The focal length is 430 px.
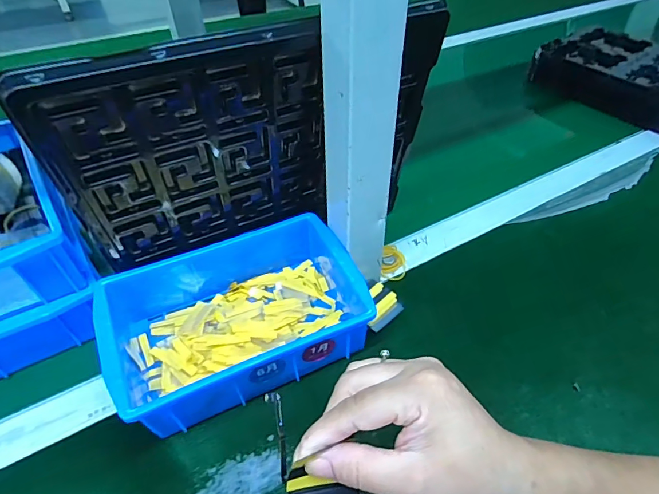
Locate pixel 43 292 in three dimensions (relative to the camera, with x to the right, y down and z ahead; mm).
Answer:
(-221, 37, 359)

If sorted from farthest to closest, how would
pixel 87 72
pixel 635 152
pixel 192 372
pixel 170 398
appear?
pixel 635 152 > pixel 192 372 > pixel 170 398 > pixel 87 72

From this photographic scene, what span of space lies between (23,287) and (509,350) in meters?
0.405

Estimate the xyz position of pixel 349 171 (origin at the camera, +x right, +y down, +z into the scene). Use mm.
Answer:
(16, -56, 331)

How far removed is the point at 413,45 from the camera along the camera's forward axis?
35.9cm

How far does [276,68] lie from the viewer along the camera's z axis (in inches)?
12.24

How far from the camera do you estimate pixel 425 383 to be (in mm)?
201

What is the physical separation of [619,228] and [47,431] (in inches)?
24.69

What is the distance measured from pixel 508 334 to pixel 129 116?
1.176ft

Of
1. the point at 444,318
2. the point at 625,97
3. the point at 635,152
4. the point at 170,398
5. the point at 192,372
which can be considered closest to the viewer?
the point at 170,398

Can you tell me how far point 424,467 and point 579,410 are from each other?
0.759 feet

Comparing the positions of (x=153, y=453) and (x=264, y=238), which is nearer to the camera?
(x=153, y=453)

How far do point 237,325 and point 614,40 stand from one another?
912 mm

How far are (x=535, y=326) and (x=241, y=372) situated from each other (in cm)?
27.9

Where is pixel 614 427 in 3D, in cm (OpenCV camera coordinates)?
(23.7, 15.0, 32.9)

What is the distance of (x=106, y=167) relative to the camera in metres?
0.313

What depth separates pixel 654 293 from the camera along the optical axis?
423 mm

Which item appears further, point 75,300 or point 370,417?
point 75,300

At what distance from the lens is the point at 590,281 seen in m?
0.439

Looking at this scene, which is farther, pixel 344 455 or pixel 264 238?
pixel 264 238

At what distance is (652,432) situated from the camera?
327 mm

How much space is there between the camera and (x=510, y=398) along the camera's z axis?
13.78 inches

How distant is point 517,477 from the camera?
19.6 centimetres
